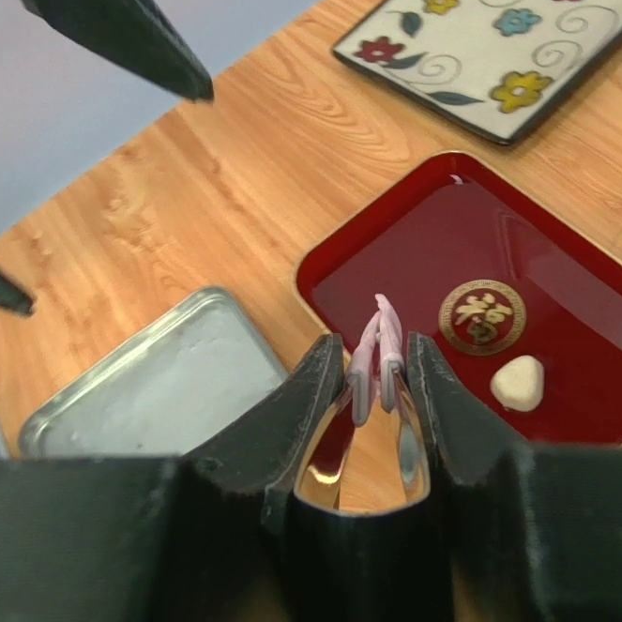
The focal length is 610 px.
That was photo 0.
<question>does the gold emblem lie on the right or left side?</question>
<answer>right</answer>
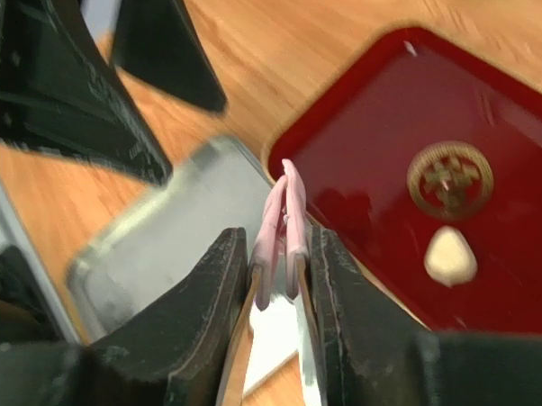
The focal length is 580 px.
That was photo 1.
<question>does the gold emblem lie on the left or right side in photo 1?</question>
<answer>right</answer>
